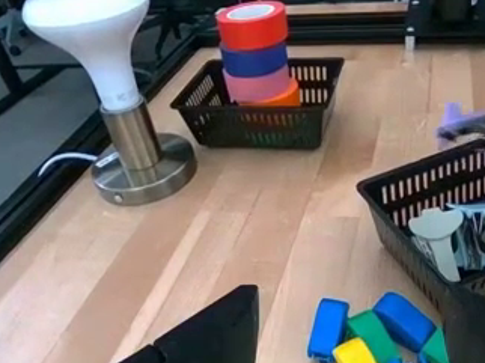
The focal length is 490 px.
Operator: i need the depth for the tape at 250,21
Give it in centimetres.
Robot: 42.6 centimetres
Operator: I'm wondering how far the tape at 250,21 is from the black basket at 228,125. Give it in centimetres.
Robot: 10.3 centimetres
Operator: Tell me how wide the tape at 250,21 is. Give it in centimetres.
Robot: 6.1 centimetres
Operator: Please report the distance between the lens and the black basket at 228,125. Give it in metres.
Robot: 0.484 metres
